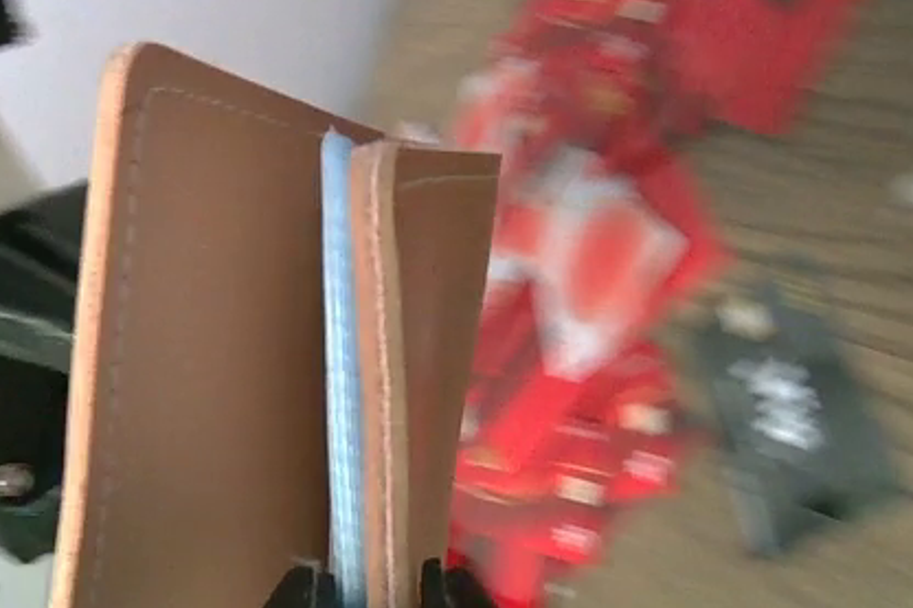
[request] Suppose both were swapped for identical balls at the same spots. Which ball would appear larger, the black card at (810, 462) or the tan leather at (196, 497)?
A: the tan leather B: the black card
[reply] A
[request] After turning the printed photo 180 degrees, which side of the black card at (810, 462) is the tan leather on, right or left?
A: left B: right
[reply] B
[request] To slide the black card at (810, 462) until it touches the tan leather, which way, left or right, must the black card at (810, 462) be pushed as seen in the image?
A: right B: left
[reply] B
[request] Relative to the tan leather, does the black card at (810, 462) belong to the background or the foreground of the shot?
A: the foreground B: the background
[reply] B
